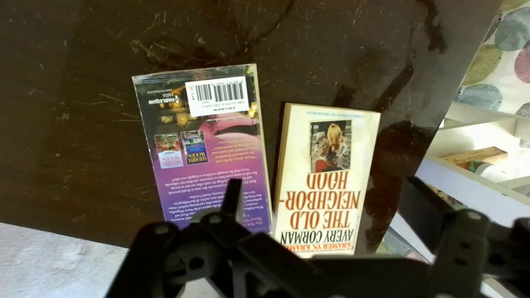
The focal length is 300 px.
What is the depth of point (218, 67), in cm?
29.4
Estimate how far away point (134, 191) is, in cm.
30.9
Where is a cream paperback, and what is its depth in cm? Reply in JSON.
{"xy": [319, 177], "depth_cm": 33.1}
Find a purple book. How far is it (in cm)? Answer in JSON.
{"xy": [206, 166], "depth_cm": 29.4}
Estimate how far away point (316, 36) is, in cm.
30.7
